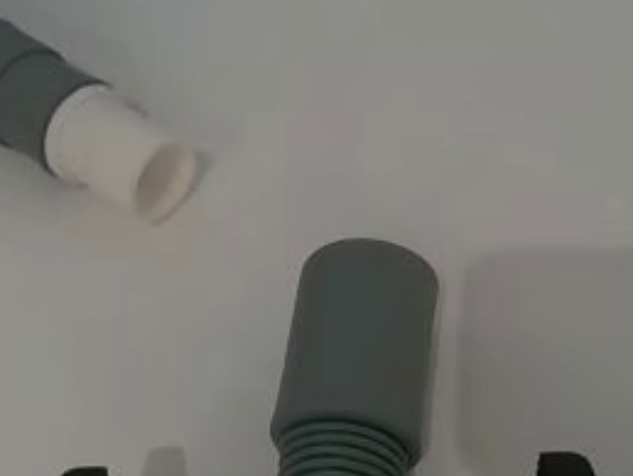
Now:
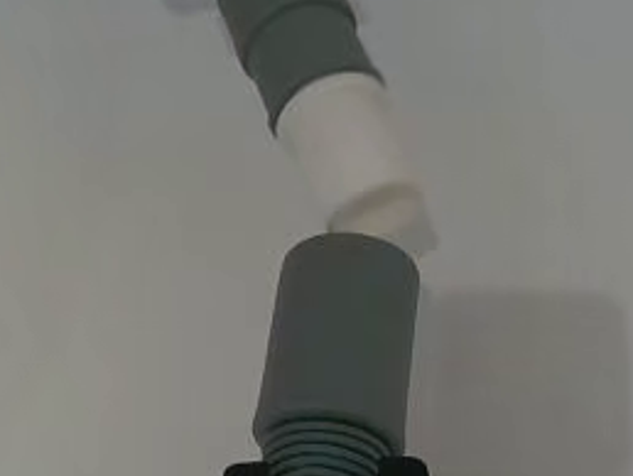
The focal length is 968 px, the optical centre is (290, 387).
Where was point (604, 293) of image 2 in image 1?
[273, 80]
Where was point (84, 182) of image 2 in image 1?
out of view
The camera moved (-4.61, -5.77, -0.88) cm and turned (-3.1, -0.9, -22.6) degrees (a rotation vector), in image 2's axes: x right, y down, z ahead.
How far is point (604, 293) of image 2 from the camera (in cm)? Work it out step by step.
Match in image 1: (273, 80)
Lens distortion: small
Corrected for the turn = (273, 80) rotated by (3.1, 0.9, 22.6) degrees = (420, 43)
Shift in y = 43 - 293 = -250 px
Pixels from centre = 43 - 387 = -344 px
Depth = (focal length · move down - pixels from centre · move ahead) / shift = (968 · (-5.77) - (-344) · (-0.88)) / (-250) = (-5585.36 - 302.72) / (-250) = -5888.08 / (-250) = 23.6 cm
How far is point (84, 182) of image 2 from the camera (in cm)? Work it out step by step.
Match in image 1: out of view, so can't triangulate
Depth by eye ≈ 25.8 cm
